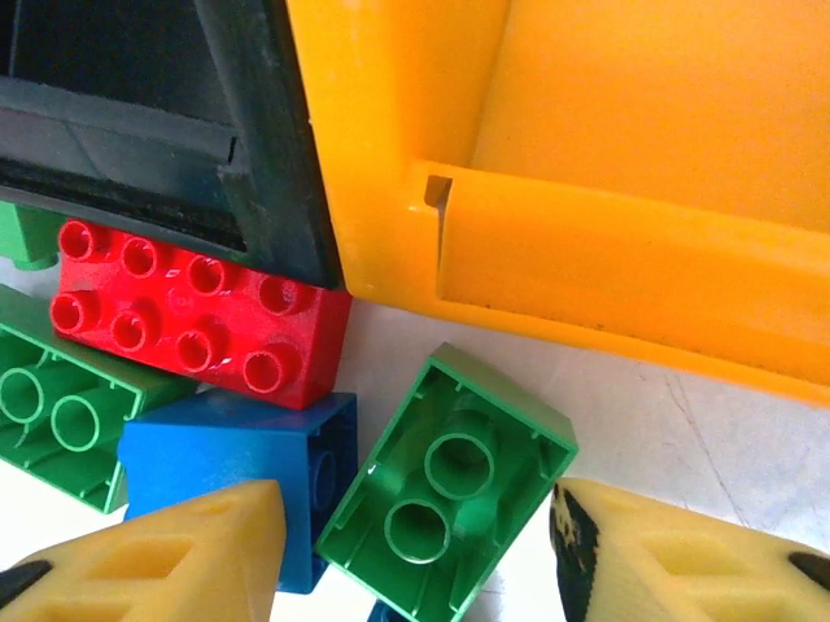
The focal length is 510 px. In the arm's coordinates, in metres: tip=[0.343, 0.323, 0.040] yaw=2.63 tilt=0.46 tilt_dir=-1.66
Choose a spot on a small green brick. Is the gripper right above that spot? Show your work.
Small green brick: at (448, 486)
Going straight down, the gripper lands at: (421, 495)
Offset right in the picture ~ 0.006 m
Offset up in the picture ~ 0.002 m
Picture right, in the arm's axes = (cos(yaw), sin(yaw)) = (cos(2.63), sin(2.63)) = (-0.872, 0.490)
Picture up, in the arm's axes = (-sin(yaw), cos(yaw)) = (-0.490, -0.872)
Move = offset right * picture right + offset up * picture up = 0.006 * (-0.872, 0.490) + 0.002 * (-0.490, -0.872) = (-0.006, 0.001) m
Target = tip + move = (0.343, 0.323) + (-0.006, 0.001) = (0.337, 0.324) m
Length of the move = sqrt((-0.006)**2 + 0.001**2) = 0.006 m
Lined up (within 0.02 m)? 0.006 < 0.02, so yes
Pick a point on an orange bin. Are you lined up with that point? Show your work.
Orange bin: at (610, 259)
Going straight down, the gripper lands at: (421, 495)
Offset right in the picture ~ 0.030 m
Offset up in the picture ~ 0.042 m
Picture right, in the arm's axes = (cos(yaw), sin(yaw)) = (cos(2.63), sin(2.63)) = (-0.872, 0.490)
Picture up, in the arm's axes = (-sin(yaw), cos(yaw)) = (-0.490, -0.872)
Move = offset right * picture right + offset up * picture up = 0.030 * (-0.872, 0.490) + 0.042 * (-0.490, -0.872) = (-0.047, -0.022) m
Target = tip + move = (0.343, 0.323) + (-0.047, -0.022) = (0.296, 0.301) m
Length of the move = sqrt((-0.047)**2 + (-0.022)**2) = 0.052 m
Lined up (within 0.02 m)? 0.052 >= 0.02, so no
